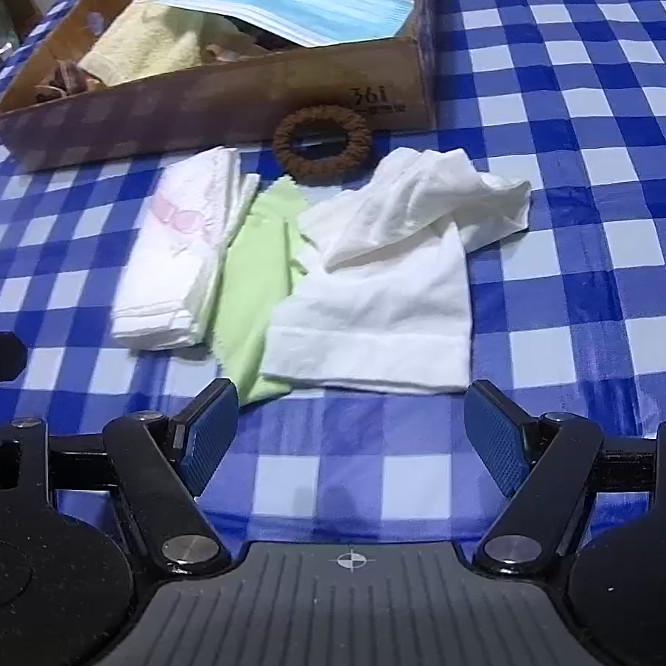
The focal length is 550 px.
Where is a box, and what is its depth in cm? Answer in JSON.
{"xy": [231, 102], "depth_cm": 32.0}
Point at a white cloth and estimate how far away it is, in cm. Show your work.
Position in the image: (379, 315)
Edges: (366, 389), (433, 151)
Size in the image = √((433 − 366)² + (389 − 151)²) = 247 px
Actual size ≈ 10.9 cm
Distance = focal length × actual size ÷ size in the image = 550 × 10.9 ÷ 247 = 24.3 cm
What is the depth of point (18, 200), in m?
0.39
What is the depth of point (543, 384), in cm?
22.1
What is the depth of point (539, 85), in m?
0.33
